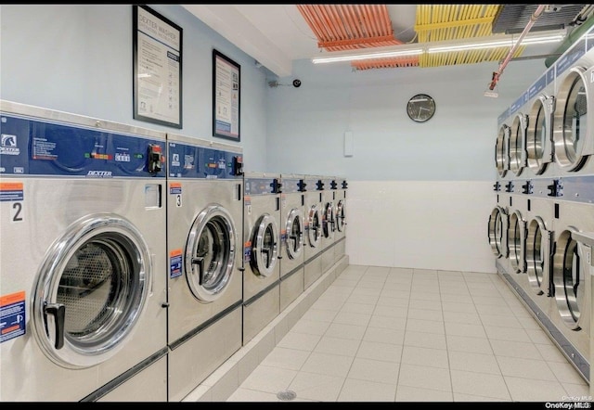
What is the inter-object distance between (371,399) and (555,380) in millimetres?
1428

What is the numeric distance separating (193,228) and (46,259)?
0.95 meters

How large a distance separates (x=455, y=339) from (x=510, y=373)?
67 cm

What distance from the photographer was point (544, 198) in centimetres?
348

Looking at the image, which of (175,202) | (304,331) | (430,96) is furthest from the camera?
(430,96)

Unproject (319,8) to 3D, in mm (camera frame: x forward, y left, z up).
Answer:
(4027, -242, 2085)

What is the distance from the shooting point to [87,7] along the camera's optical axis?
3.33m

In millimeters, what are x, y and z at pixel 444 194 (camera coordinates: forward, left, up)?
(6480, -2514, 182)

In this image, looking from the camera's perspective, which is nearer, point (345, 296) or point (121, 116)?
point (121, 116)

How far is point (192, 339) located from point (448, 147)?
5.52 meters

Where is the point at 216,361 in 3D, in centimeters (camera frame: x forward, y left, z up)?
(258, 55, -106)

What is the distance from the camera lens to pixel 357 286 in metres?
5.45

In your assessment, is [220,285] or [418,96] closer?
[220,285]

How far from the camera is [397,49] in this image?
4.79 metres

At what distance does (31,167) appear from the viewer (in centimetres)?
138

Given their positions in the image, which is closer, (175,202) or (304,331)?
(175,202)

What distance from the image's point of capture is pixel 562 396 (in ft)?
8.55

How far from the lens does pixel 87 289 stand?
5.83 ft

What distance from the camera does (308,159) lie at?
722 centimetres

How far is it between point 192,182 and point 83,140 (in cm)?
79

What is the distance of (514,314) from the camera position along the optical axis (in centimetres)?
423

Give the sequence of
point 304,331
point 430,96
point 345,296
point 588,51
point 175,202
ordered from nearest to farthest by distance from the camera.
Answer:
1. point 175,202
2. point 588,51
3. point 304,331
4. point 345,296
5. point 430,96

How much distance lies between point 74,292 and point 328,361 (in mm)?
2098
